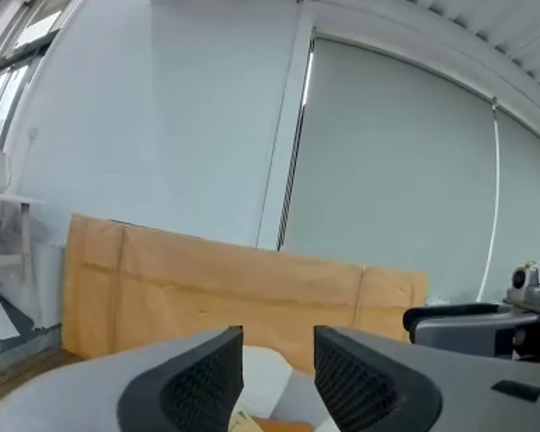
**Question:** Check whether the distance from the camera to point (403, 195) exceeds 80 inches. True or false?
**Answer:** False

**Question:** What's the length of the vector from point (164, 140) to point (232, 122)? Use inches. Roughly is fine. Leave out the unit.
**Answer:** 15

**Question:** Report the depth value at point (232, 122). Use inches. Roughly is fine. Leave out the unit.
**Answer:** 43

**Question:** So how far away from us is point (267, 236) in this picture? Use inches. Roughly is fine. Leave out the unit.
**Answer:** 41

